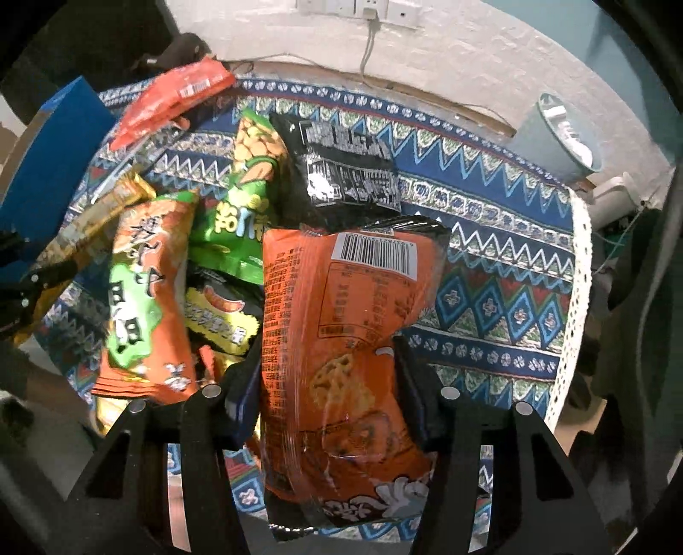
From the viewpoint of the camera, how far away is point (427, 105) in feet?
2.181

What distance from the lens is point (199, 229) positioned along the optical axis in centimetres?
17.4

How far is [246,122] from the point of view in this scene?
0.173 metres

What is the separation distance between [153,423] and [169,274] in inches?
3.76

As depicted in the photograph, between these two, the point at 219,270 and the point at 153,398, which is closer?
the point at 153,398

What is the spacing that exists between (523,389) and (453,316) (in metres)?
0.099

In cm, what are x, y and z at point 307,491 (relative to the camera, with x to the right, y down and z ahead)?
(-0.8, 7.4, 6.8)

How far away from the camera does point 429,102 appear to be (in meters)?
0.663

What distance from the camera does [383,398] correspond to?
8.4 centimetres

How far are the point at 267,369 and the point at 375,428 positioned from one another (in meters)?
0.043

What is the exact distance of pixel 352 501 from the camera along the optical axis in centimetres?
6.3

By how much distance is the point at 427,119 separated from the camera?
8.28 inches

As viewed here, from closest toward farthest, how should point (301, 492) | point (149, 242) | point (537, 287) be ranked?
point (301, 492)
point (149, 242)
point (537, 287)

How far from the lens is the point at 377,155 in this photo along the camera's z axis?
0.611ft

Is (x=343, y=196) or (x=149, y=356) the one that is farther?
(x=343, y=196)

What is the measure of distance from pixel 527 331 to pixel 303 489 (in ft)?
0.710

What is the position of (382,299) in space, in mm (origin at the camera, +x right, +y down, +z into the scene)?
(19, 8, 94)
